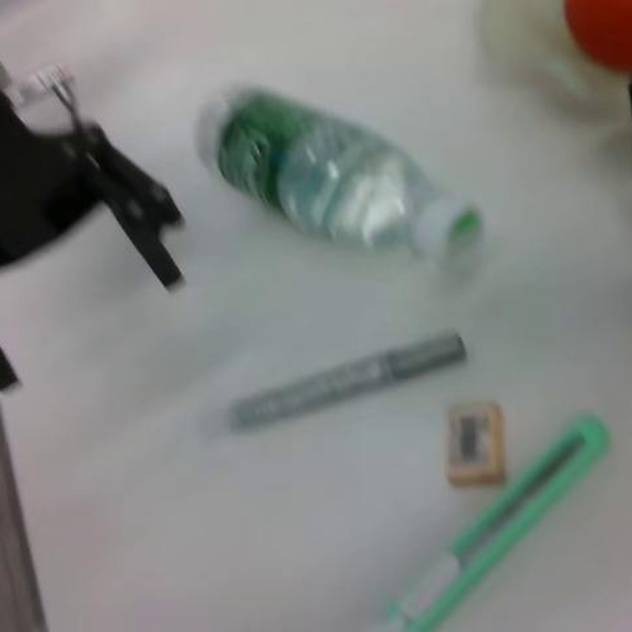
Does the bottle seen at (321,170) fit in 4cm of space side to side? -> No.
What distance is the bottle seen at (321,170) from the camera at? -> I'd estimate 38.7cm.
